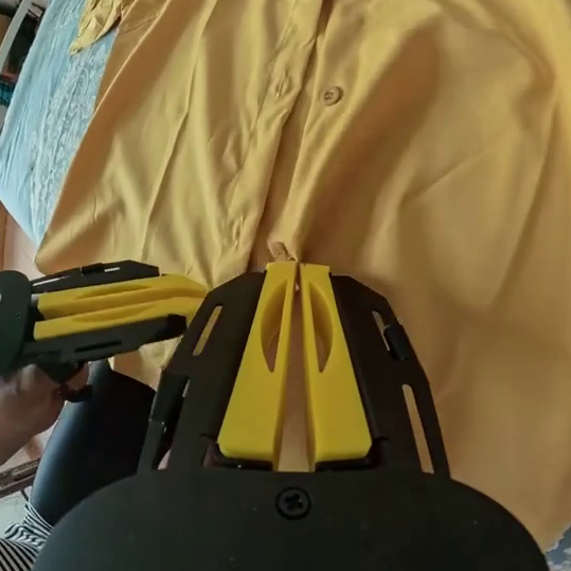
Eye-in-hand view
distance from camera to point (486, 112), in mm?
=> 161
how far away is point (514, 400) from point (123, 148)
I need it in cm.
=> 48.8
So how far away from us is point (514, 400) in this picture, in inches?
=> 6.8
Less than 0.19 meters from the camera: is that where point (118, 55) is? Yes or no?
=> No
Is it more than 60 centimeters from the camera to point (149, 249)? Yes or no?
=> No
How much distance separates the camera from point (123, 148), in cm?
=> 32.7
